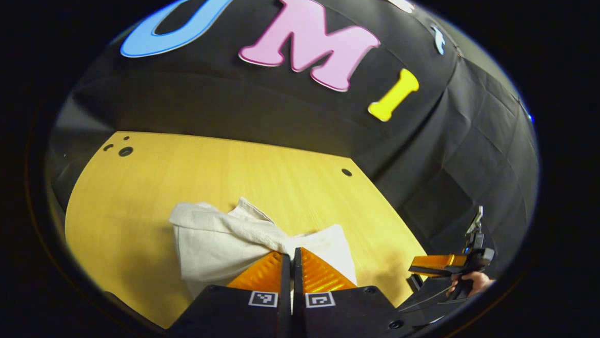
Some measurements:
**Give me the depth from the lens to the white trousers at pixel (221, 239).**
about 12.3 cm

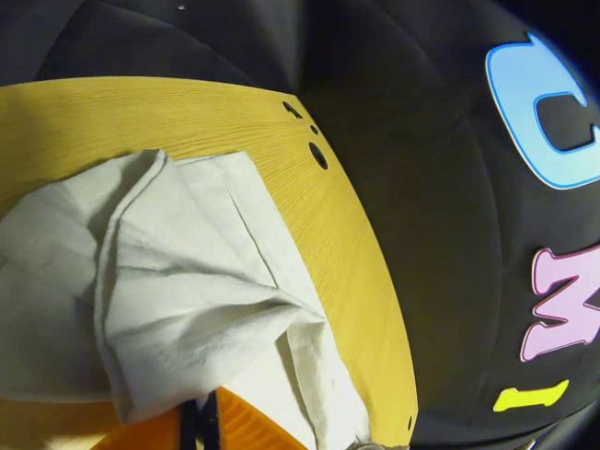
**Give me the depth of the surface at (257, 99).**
about 35.9 cm

